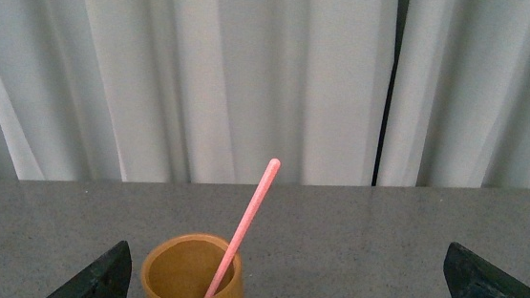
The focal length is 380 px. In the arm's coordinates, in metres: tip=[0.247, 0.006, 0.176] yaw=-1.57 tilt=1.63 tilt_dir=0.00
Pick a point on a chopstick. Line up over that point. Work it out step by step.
Chopstick: pixel (243, 220)
Spot straight below the gripper: below the picture
Error right in the picture ≈ -0.016 m
Error up in the picture ≈ 0.177 m
Picture right, in the arm's axes = (cos(yaw), sin(yaw)) = (cos(-1.57), sin(-1.57)) = (0.001, -1.000)
Picture up, in the arm's axes = (-sin(yaw), cos(yaw)) = (1.000, 0.001)
Move = error right * picture right + error up * picture up = -0.016 * (0.001, -1.000) + 0.177 * (1.000, 0.001) = (0.177, 0.016) m
New position = tip + move = (0.247, 0.006) + (0.177, 0.016) = (0.424, 0.022) m
Distance to move = sqrt(0.177^2 + 0.016^2) = 0.178 m
Lined up before moving (within 0.02 m)? 0.178 >= 0.02, so no
